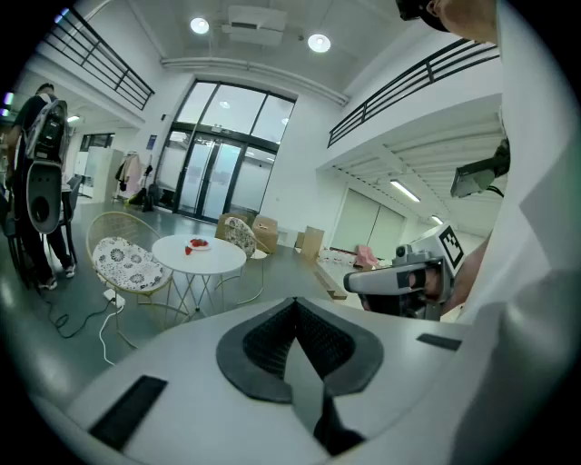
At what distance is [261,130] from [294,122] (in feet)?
3.23

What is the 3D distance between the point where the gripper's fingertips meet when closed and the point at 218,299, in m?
1.43

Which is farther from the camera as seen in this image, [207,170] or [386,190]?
[386,190]

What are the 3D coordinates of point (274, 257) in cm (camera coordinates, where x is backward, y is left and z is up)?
(-286.2, 39.4, -54.0)

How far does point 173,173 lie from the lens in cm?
317.3

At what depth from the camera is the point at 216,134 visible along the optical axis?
125.29 inches

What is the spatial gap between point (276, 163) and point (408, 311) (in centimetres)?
404.3

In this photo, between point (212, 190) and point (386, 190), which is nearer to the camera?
point (212, 190)

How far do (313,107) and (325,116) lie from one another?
46.5 centimetres

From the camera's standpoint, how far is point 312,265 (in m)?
3.23

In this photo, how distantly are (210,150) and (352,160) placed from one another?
3890mm

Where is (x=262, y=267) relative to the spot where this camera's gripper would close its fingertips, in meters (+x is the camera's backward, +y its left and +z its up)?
(-2.079, 0.507, -0.529)

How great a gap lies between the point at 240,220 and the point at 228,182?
3180 mm

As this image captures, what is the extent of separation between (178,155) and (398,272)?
518.2cm

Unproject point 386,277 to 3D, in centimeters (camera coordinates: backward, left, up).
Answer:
(-13.7, -10.7, -5.2)

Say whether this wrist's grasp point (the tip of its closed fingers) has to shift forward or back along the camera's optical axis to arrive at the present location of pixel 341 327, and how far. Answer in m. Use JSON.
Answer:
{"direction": "back", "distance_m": 0.051}

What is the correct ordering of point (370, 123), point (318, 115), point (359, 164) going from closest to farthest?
point (370, 123), point (359, 164), point (318, 115)

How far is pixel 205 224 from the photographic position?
11.365ft

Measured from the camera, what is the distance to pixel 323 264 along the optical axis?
12.427 feet

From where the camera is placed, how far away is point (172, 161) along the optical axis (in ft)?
10.11

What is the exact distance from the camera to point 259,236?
2.80 metres

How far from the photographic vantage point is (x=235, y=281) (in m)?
1.55

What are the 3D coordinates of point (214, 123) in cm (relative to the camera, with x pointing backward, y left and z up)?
(-309.0, 229.4, 316.2)

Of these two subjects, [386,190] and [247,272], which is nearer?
[247,272]

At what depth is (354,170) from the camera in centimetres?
354.3

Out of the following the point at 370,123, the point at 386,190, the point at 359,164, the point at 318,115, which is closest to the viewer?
the point at 370,123

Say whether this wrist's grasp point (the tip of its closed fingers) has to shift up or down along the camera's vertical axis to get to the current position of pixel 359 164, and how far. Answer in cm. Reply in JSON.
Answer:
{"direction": "up", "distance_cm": 173.2}
